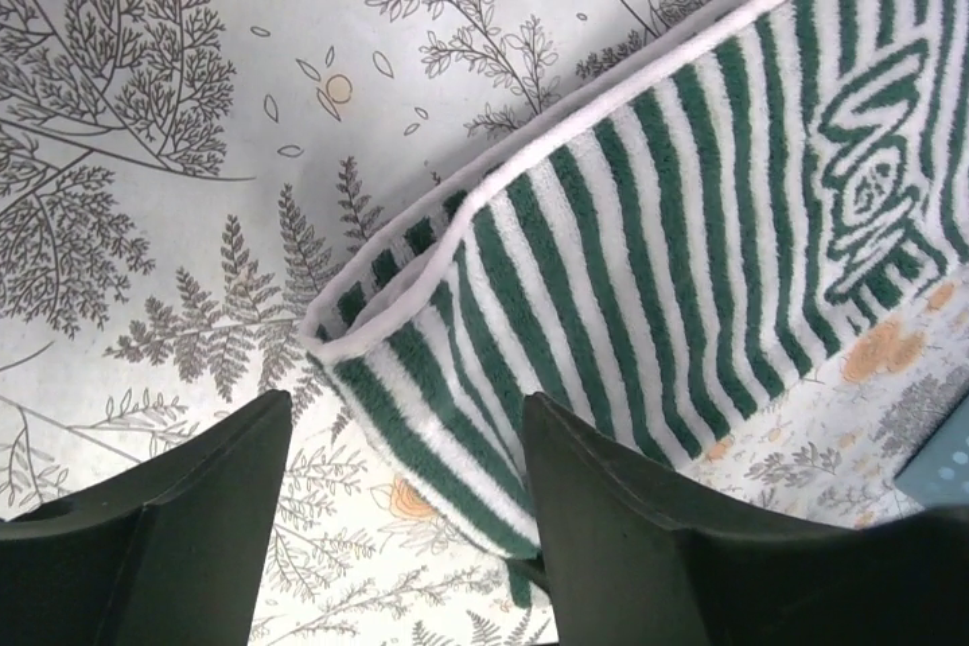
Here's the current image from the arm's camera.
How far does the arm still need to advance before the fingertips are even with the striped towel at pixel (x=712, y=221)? About 9.0 centimetres
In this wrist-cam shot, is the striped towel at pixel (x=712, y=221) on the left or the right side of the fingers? Right
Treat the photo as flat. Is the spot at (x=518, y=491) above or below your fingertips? Below
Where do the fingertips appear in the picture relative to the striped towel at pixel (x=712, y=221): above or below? Below
